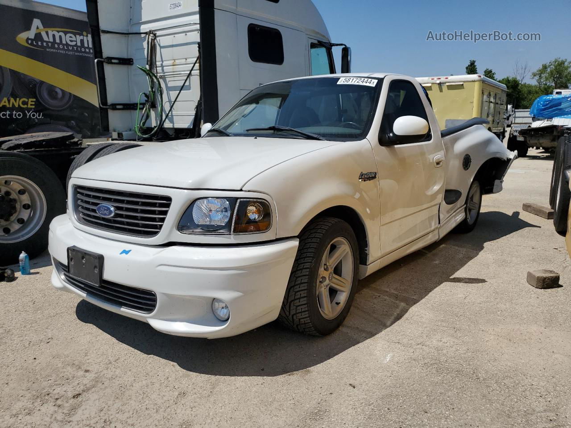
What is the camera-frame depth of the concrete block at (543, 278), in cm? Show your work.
Edge pixels: (526, 279), (559, 279)
Physical size across the view ≈ 28.4 cm
Size in the image = 559 − 526 = 33 px
Focal length ≈ 470 px
Depth = focal length × physical size ÷ size in the image = 470 × 28.4 ÷ 33 = 404.5 cm
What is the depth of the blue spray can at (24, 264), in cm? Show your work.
Edge pixels: (23, 251), (25, 275)
Physical size across the view ≈ 21.5 cm
Size in the image = √((25 − 23)² + (275 − 251)²) = 24 px
Depth = focal length × physical size ÷ size in the image = 470 × 21.5 ÷ 24 = 421.0 cm
